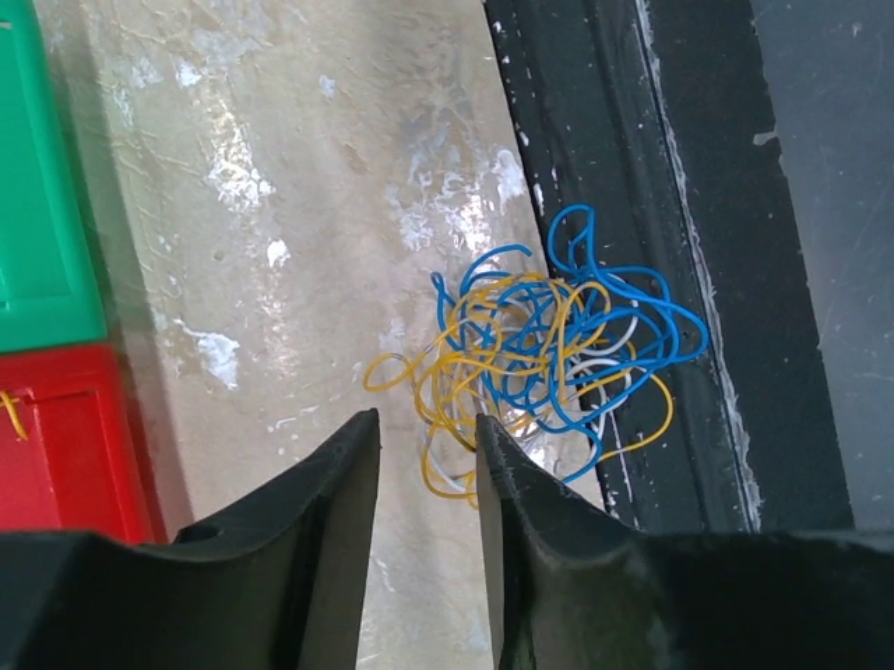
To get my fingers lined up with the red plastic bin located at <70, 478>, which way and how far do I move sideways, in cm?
left by 11.5 cm
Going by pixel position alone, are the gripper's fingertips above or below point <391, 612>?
above
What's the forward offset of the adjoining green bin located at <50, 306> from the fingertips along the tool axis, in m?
0.042 m
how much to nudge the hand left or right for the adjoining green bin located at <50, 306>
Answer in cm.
left by 12.0 cm
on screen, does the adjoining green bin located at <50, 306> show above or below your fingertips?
above
